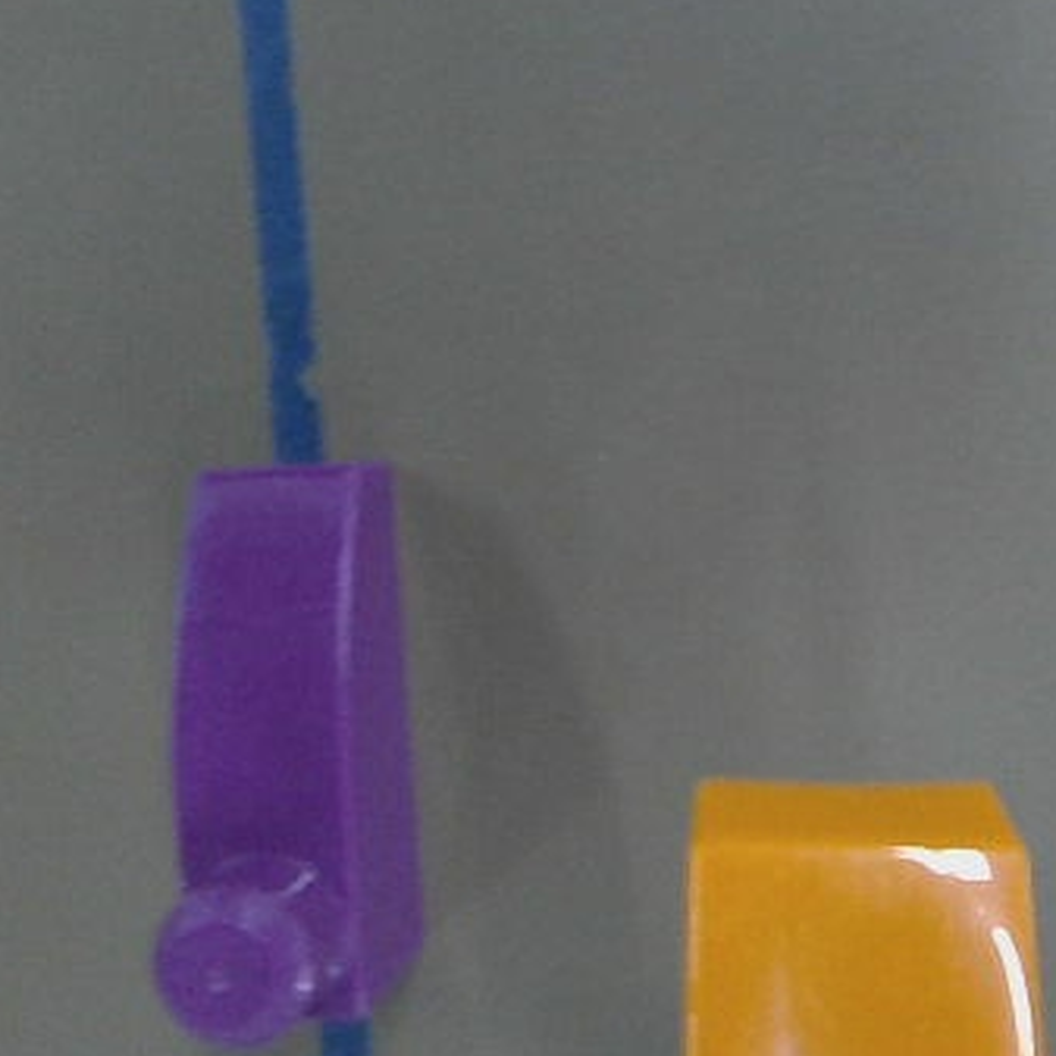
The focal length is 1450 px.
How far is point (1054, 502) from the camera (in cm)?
27.3
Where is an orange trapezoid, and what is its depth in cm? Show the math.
Location: (869, 982)
Opposite edges: (684, 996), (1041, 996)
Span in the image = 1041 - 684 = 357 px
True span ≈ 3.2 cm
Distance from the camera = focal length * true span / span in the image = 1450 * 3.2 / 357 = 13.0 cm
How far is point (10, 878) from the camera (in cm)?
28.9
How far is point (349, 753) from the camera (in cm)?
24.6
